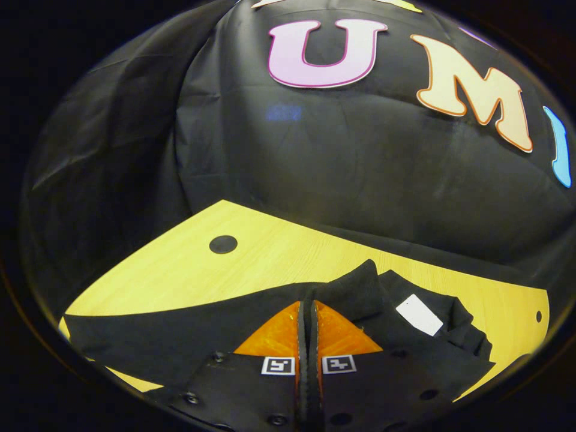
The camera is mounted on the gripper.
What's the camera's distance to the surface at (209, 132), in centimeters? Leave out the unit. 50.7
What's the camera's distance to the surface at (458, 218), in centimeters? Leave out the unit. 33.4
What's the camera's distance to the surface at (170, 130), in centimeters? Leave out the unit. 53.1
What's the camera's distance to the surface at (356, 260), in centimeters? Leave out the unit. 31.6
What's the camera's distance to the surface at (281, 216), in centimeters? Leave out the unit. 54.7
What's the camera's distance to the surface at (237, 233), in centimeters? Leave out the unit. 36.0
